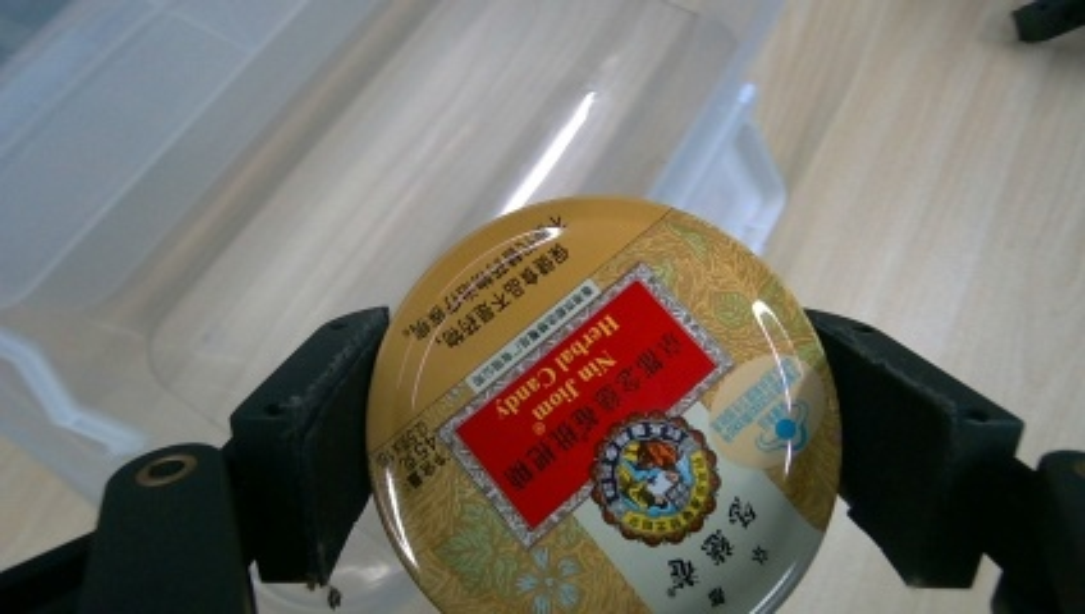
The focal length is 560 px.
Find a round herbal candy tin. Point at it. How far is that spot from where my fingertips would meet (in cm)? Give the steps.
Where the fingertips would meet: pixel (590, 344), depth ≈ 11.4 cm
Round herbal candy tin: pixel (605, 436), depth ≈ 7.5 cm
Ahead = object depth − fingertip depth = 7.5 − 11.4 = -3.9 cm
Right of the fingertips ≈ -0.1 cm
Down from the fingertips ≈ 1.0 cm
Total distance = √(ahead² + right² + down²) = √((-3.9)² + (-0.1)² + 1.0²) = 4.0 cm
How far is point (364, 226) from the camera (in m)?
0.267
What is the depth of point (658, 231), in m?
0.082
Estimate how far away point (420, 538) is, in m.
0.073
